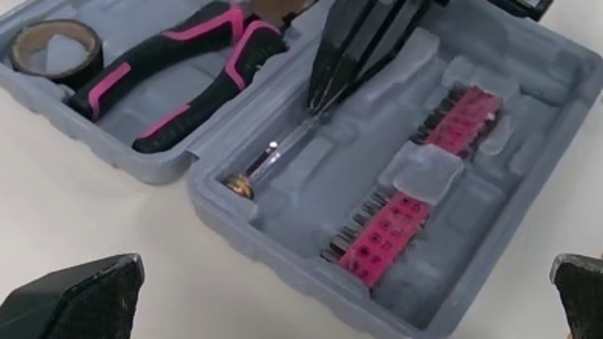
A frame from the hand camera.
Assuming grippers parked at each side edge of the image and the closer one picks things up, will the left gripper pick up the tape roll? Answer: Yes
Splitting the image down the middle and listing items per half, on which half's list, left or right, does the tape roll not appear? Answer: Right
